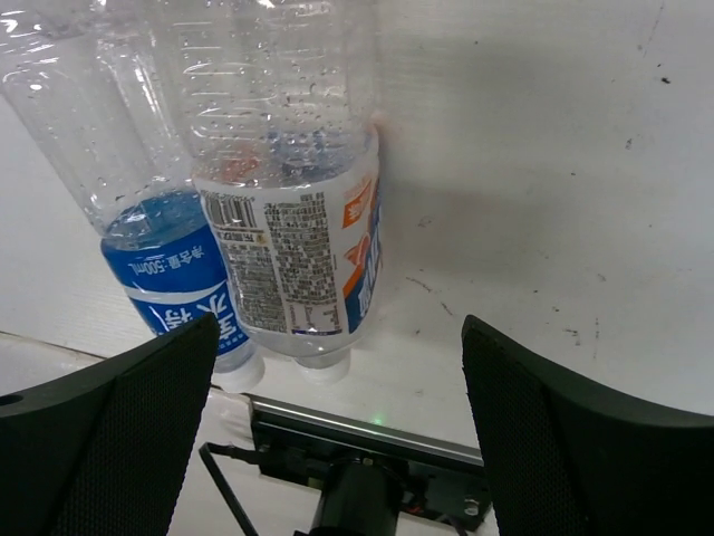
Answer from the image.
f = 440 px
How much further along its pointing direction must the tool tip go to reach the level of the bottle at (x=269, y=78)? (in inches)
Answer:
4in
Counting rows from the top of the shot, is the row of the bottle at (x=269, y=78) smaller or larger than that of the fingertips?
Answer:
smaller
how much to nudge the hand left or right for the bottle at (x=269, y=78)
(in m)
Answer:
left 0.03m
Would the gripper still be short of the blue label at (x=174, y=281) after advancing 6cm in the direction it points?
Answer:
no
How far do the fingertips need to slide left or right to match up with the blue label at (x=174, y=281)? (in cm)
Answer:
left 7cm
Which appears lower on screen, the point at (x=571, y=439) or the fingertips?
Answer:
the point at (x=571, y=439)
